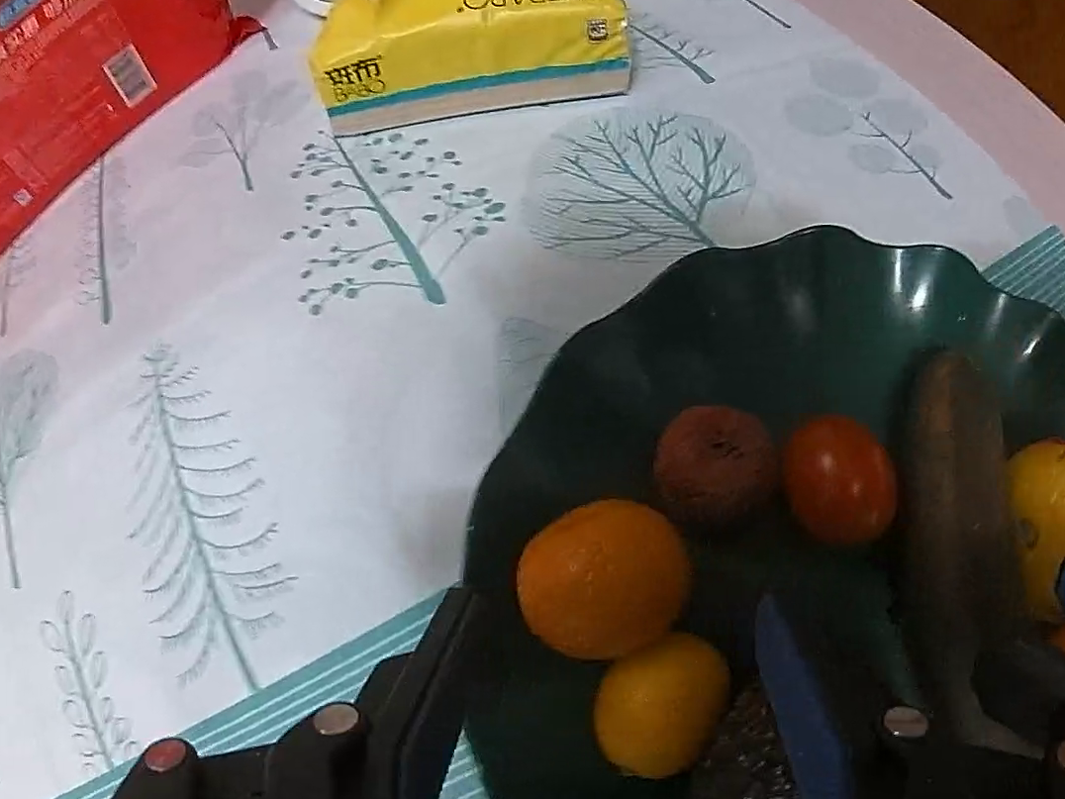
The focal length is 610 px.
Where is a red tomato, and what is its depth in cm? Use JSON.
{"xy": [839, 478], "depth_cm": 14.5}
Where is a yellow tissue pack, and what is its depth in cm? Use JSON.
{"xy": [459, 32], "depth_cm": 19.5}
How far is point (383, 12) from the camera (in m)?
0.187
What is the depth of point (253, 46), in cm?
27.4
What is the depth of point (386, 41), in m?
0.191
